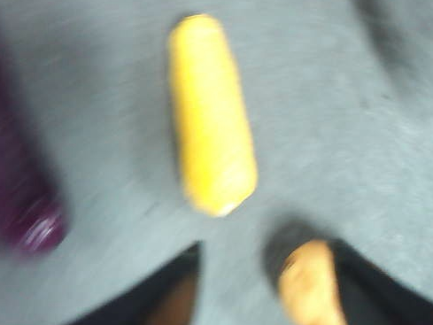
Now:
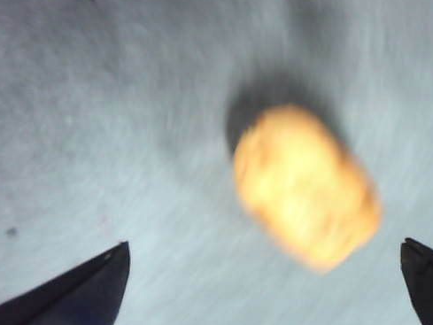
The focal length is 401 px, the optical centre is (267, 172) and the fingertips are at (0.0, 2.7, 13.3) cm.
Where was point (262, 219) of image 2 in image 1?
out of view
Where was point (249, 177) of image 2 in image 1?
[298, 300]
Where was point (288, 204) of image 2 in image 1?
[334, 312]
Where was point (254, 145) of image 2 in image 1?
[294, 277]
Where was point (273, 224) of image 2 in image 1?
out of view
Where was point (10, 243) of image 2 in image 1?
out of view
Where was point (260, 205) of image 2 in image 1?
[315, 319]
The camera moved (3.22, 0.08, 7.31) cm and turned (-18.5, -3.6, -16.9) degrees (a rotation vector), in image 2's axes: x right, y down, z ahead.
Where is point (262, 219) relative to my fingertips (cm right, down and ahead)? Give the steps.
In image 1: out of view, so can't triangulate
Estimated depth ≈ 19.7 cm
Right of the camera = (x - centre x) · depth / focal length = (262 - 267) · 19.7 / 401 = -0.2 cm
Down from the camera = (y - centre y) · depth / focal length = (219 - 172) · 19.7 / 401 = 2.3 cm
From the fingertips = (right, down, depth) - fingertips = (-0.2, 2.3, 19.7) - (0.0, 2.7, 13.3) = (-0.2, -0.4, 6.4) cm
Between the fingers? no
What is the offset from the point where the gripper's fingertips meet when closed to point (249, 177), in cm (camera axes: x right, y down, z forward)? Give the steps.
In image 1: (298, 300)
Lens distortion: small
With the camera's turn undone = (298, 300) rotated by (18.5, 3.6, 16.9) degrees = (303, 175)
Parallax in x = 303 - 249 = 54 px
Pixels from centre = 303 - 267 = 36 px
Depth = (focal length · move right - pixels from centre · move ahead) / parallax = (401 · 3.22 - 36 · 7.31) / 54 = (1291.22 - 263.16) / 54 = 1028.06 / 54 = 19.0 cm
Right of the camera = (x - centre x) · depth / focal length = (249 - 267) · 19.0 / 401 = -0.9 cm
Down from the camera = (y - centre y) · depth / focal length = (177 - 172) · 19.0 / 401 = 0.2 cm
From the fingertips = (right, down, depth) - fingertips = (-0.9, 0.2, 19.0) - (0.0, 2.7, 13.3) = (-0.9, -2.5, 5.7) cm
Between the fingers? no
